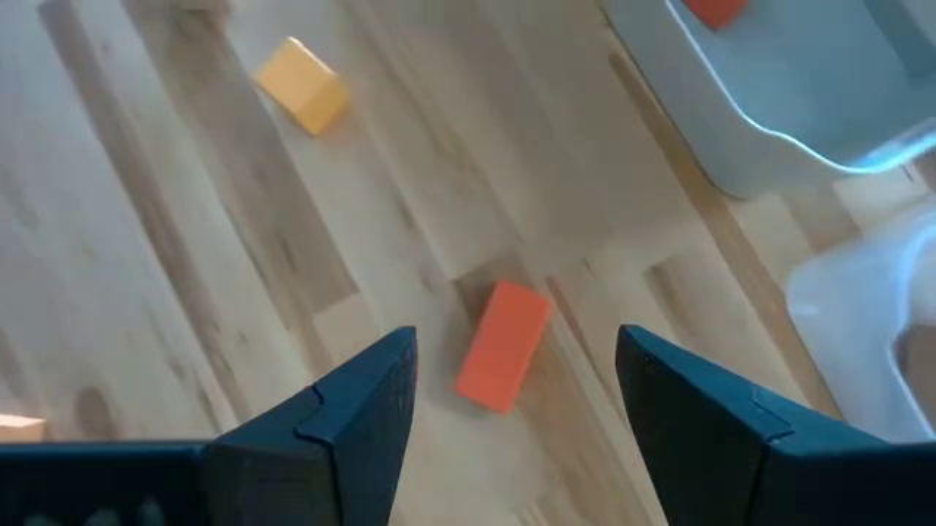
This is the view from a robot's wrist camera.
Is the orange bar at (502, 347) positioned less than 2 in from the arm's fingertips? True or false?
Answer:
false
